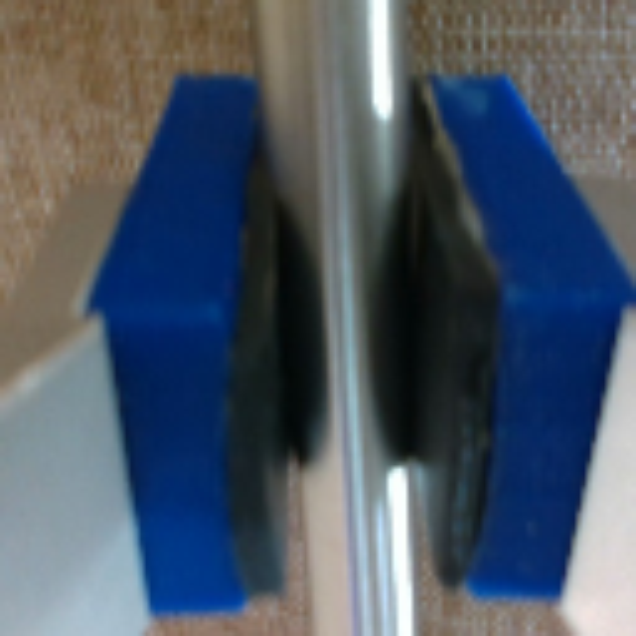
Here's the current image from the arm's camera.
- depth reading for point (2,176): 298 mm
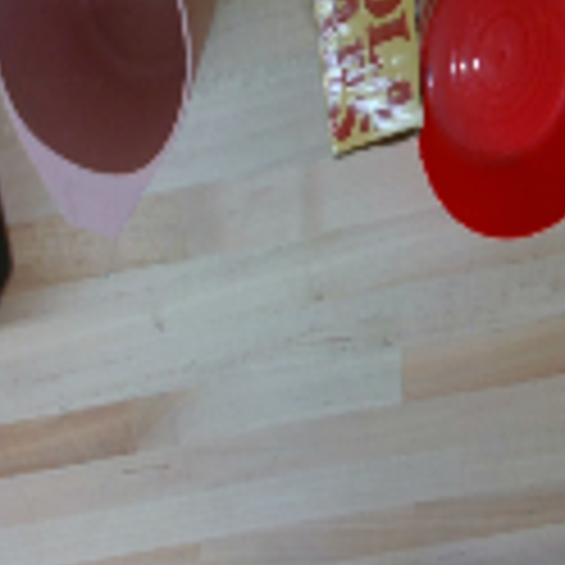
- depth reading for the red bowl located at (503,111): 319 mm
